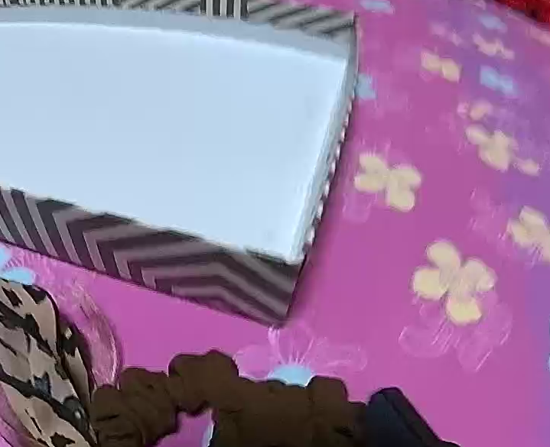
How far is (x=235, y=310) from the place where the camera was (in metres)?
0.165

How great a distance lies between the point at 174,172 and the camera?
219 mm

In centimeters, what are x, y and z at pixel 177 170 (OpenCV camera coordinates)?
(-4.6, -2.6, 22.0)

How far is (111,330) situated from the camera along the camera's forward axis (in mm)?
157

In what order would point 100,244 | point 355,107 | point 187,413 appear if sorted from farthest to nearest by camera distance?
point 355,107 > point 100,244 > point 187,413

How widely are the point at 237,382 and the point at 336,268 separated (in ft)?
0.246

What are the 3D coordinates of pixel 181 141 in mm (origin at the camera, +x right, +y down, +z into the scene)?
(-47, -42, 236)

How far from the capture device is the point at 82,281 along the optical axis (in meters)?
0.170

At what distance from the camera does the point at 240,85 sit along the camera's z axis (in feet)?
0.921

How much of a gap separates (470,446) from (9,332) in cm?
15.3

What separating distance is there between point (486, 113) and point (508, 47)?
182 millimetres

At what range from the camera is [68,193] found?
0.202 m

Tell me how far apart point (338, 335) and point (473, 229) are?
3.85 inches

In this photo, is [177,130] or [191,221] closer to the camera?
[191,221]

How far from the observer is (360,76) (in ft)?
1.032

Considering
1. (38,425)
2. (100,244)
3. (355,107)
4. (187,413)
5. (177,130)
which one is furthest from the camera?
(355,107)

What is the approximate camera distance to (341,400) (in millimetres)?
131

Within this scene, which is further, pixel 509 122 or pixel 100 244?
pixel 509 122

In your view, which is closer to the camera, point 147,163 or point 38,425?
point 38,425

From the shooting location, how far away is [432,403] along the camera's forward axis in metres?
0.153

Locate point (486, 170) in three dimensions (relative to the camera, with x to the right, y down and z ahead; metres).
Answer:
(0.126, -0.032, 0.256)

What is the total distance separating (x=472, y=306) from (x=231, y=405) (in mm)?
116

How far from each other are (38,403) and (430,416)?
12.6 centimetres
